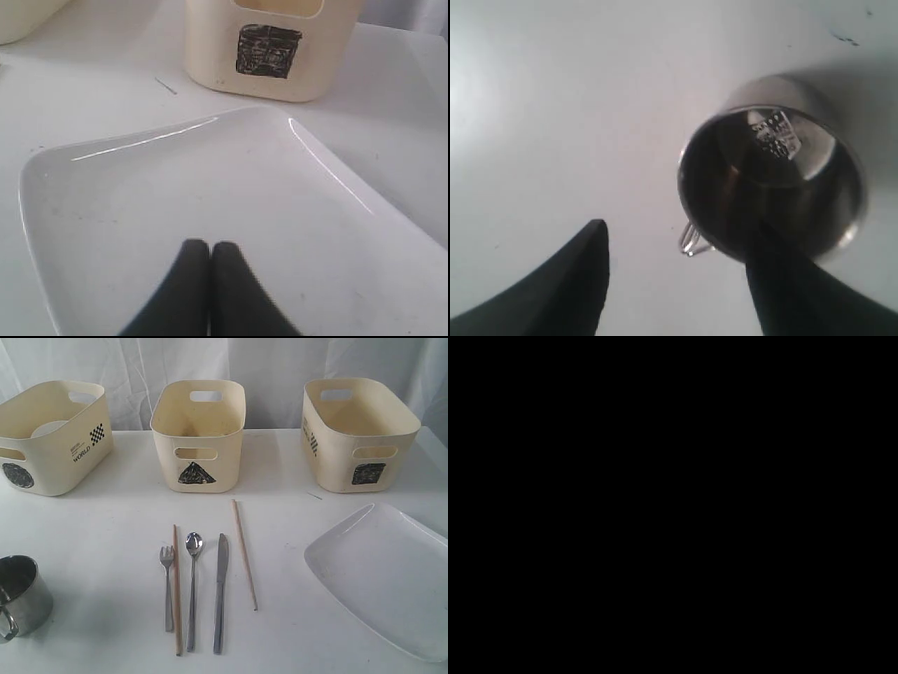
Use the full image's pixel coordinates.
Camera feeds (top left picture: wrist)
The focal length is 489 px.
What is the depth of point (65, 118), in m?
0.42
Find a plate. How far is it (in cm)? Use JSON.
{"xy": [293, 194], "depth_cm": 37.7}
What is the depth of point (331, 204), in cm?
37.4
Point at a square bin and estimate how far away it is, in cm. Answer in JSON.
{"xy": [278, 15], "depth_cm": 39.3}
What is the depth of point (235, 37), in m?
0.42
